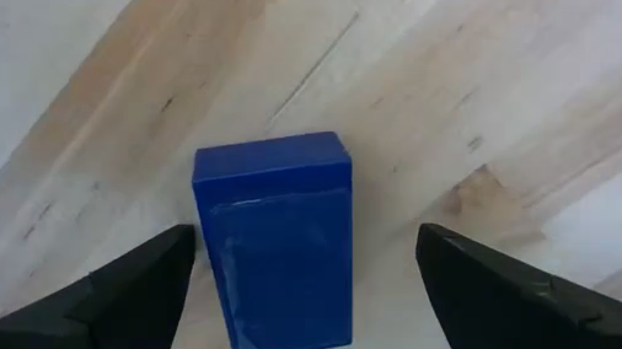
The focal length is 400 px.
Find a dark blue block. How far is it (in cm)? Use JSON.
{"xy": [272, 184], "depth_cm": 8.7}
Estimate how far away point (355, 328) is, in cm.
14.0
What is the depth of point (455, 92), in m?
0.10
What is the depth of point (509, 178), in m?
0.11
